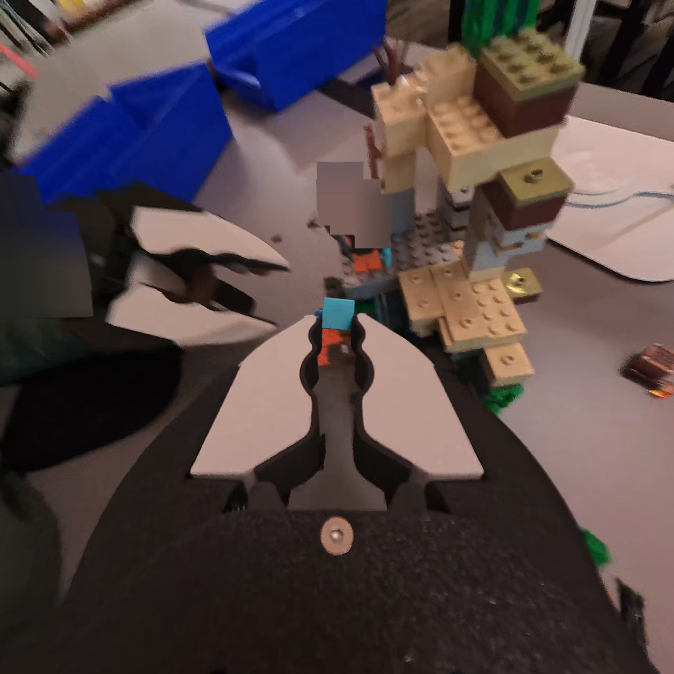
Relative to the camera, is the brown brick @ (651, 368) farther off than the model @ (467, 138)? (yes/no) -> Yes.
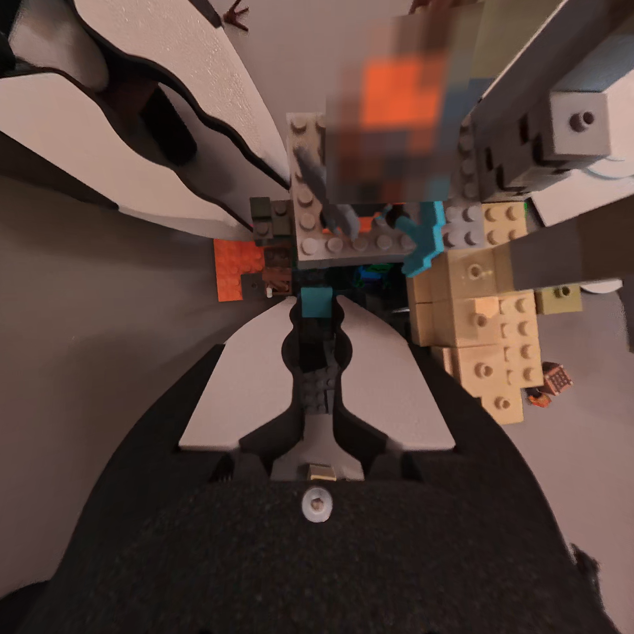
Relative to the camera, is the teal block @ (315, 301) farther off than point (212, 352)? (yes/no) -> Yes.
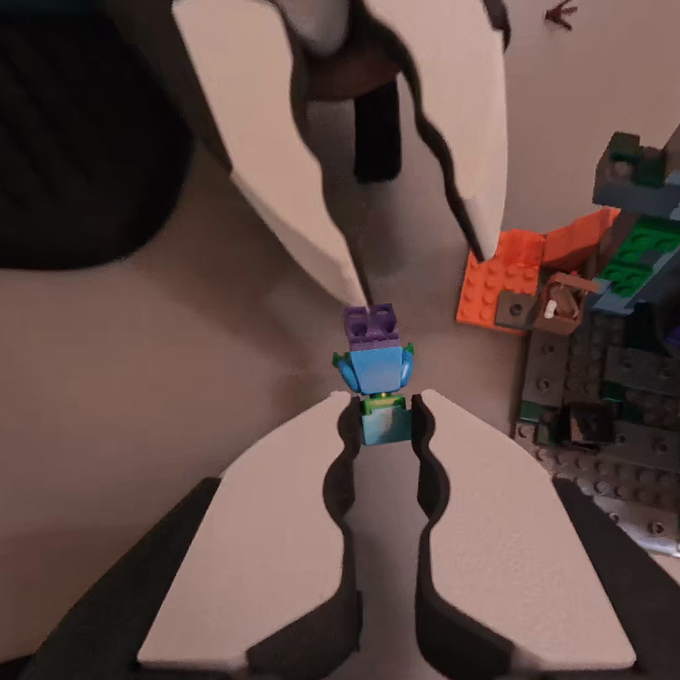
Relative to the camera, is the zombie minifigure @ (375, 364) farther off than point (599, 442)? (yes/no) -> No.
